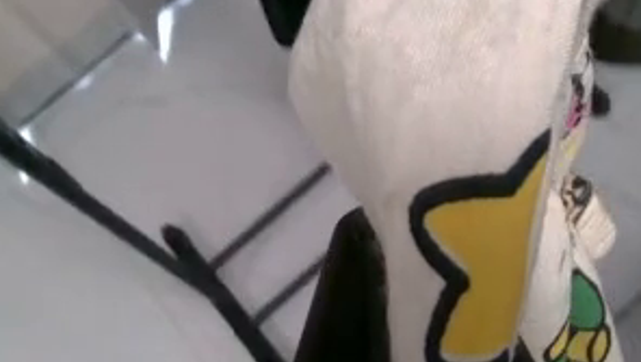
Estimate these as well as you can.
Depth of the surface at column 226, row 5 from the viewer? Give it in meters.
1.593 meters.

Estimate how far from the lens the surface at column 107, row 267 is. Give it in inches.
53.6 inches.

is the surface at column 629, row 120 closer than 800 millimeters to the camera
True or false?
False.

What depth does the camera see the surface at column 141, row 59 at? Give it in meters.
1.582 meters.

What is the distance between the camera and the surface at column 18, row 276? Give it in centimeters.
140.5 centimeters.

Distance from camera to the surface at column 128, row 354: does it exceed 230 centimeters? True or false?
False.

